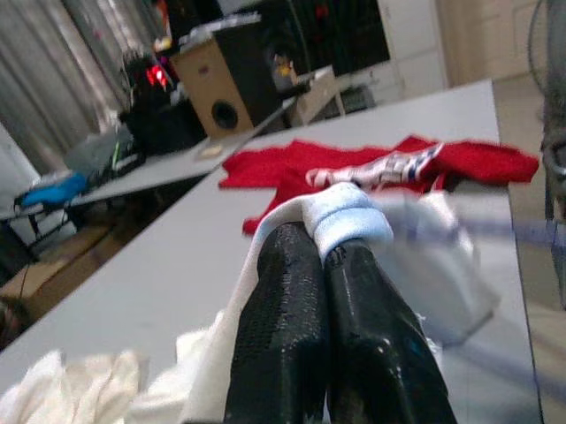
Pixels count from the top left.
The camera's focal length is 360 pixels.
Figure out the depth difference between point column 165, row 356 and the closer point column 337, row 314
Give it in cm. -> approx. 34 centimetres
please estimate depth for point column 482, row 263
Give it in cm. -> approx. 35 centimetres
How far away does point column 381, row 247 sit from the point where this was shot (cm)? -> approx. 9 centimetres
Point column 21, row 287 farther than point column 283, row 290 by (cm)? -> approx. 107 centimetres
